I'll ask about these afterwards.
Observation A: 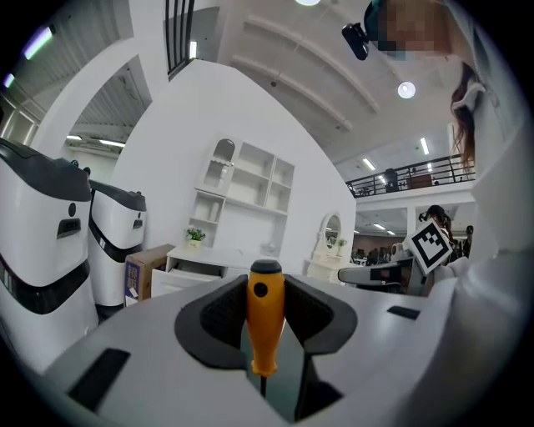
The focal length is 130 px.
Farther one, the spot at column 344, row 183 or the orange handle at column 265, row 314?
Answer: spot at column 344, row 183
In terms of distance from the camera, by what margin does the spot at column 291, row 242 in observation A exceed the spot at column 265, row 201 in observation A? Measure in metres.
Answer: 0.36
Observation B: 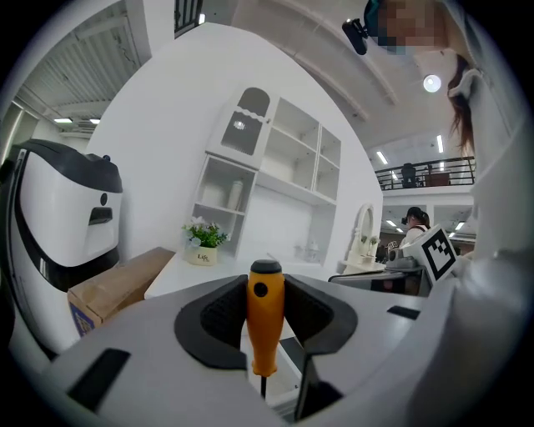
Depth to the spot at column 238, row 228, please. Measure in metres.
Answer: 0.67
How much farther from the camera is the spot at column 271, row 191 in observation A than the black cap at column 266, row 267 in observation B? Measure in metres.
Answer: 1.48
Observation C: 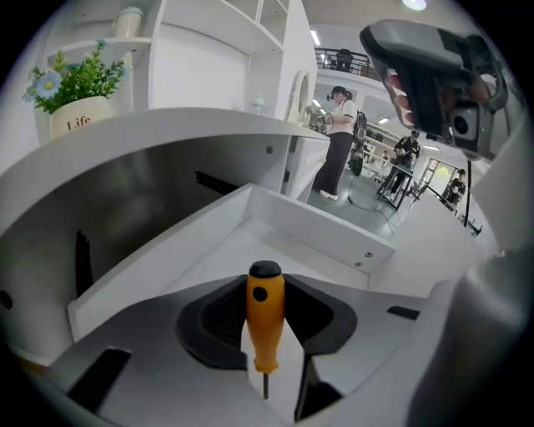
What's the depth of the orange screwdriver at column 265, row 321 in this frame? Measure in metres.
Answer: 0.07
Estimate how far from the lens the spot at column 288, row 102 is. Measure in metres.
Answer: 1.14
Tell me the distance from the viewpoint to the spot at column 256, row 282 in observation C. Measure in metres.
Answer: 0.08
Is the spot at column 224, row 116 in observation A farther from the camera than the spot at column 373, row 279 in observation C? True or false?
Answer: true
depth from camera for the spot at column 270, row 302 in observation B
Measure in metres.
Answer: 0.08
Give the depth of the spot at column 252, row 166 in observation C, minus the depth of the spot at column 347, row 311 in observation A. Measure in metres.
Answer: 0.20
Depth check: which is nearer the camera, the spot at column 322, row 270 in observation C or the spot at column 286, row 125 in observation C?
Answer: spot at column 286, row 125 in observation C
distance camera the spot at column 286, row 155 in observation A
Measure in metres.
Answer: 1.69
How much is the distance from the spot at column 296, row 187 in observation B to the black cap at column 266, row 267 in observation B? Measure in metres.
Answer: 0.76
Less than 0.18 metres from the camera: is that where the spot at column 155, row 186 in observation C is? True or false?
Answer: false
